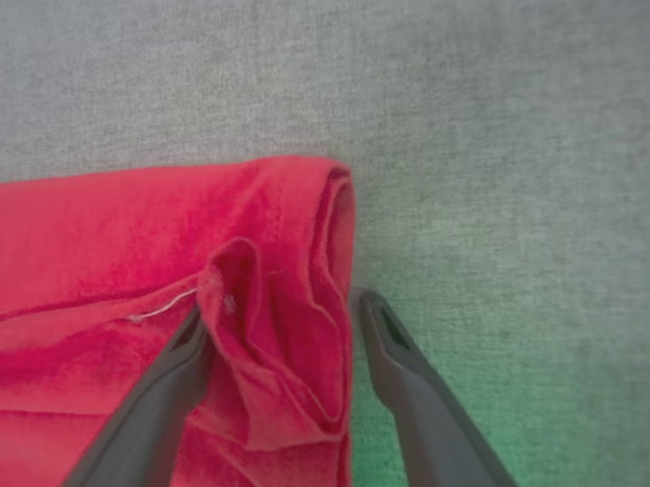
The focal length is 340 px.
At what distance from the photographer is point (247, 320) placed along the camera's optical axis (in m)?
0.094

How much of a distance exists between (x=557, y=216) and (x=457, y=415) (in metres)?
0.059

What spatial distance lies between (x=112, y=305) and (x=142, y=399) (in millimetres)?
54

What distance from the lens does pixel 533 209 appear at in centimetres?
9.5

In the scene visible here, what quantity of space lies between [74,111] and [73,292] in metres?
0.069

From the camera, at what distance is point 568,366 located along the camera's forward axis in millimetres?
93

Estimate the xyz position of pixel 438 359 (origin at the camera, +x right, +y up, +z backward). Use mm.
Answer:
(31, -32, -97)

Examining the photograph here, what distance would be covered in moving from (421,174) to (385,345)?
0.158 ft

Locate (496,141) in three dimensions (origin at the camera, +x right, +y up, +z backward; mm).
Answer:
(46, 27, -97)

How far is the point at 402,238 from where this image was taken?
0.100 meters

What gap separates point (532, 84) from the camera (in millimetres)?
96

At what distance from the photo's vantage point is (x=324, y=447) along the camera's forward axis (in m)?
0.096

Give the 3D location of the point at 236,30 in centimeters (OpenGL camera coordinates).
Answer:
(-2.9, 7.1, -10.9)

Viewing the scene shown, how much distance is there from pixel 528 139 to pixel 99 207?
5.24 inches

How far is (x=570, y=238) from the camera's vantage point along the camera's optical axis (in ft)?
0.308

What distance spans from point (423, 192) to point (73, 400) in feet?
0.432

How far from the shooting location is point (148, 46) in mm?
114

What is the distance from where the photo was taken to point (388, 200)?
0.332 ft
